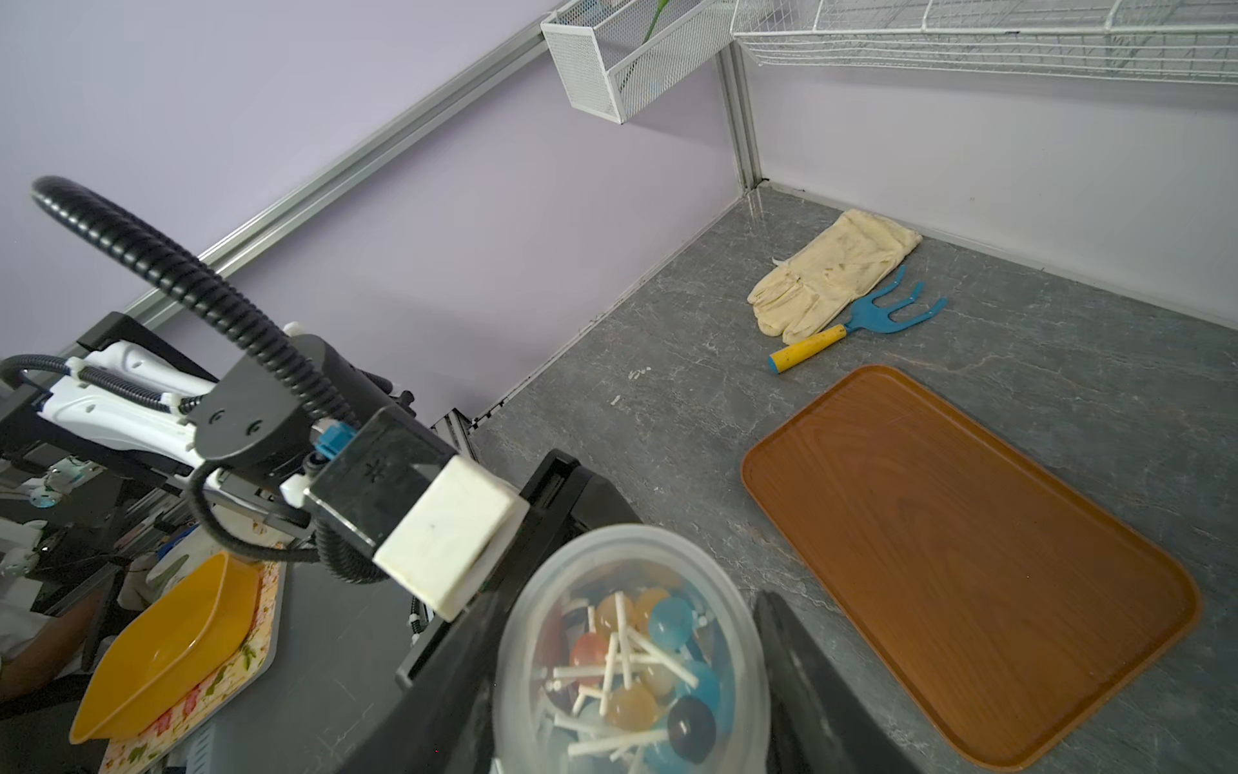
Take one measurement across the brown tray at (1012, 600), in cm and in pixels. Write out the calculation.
Physical size ≈ 22.1 cm
Opposite edges: (861, 631), (1051, 473)
Size in pixels = √((1051 − 861)² + (631 − 473)²) = 247 px
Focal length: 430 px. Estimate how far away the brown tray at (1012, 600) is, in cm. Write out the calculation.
Distance = focal length × physical size ÷ size in pixels = 430 × 22.1 ÷ 247 = 38.5 cm
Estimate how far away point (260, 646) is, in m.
0.631
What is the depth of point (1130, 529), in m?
0.352
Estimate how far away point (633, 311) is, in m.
0.771
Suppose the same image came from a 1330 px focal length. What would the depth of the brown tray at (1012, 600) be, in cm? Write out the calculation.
Distance = focal length × physical size ÷ size in pixels = 1330 × 22.1 ÷ 247 = 119.0 cm
